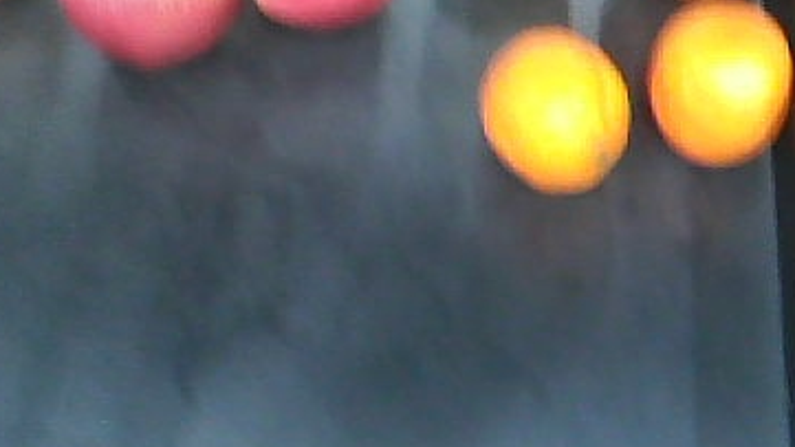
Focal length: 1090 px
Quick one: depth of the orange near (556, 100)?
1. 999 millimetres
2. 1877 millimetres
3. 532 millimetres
3. 532 millimetres

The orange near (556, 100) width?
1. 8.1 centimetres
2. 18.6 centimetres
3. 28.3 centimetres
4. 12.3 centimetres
1. 8.1 centimetres

